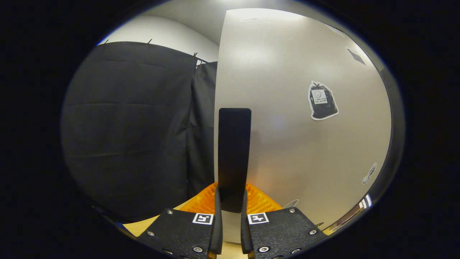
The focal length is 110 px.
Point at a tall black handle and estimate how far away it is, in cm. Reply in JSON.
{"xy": [234, 158], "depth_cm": 11.4}
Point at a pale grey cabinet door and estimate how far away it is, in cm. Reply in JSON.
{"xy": [294, 144], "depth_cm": 13.2}
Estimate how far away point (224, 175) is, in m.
0.118
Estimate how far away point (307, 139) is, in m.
0.125
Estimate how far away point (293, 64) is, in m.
0.121
